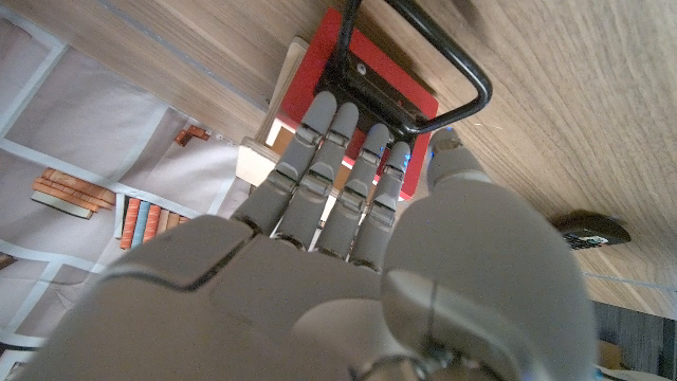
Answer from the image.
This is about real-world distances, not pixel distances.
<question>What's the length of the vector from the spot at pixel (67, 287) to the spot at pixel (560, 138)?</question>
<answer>Roughly 80 centimeters in a straight line.</answer>
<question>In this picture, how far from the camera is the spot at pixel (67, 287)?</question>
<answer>Close to 46 centimeters.</answer>
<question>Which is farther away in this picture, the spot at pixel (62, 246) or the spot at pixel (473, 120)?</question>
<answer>It's the spot at pixel (62, 246).</answer>
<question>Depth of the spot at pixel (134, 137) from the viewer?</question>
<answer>Its depth is about 51 centimeters.</answer>
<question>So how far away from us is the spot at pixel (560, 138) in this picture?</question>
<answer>Around 20 centimeters.</answer>
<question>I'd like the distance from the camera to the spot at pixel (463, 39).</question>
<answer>16 centimeters from the camera.</answer>
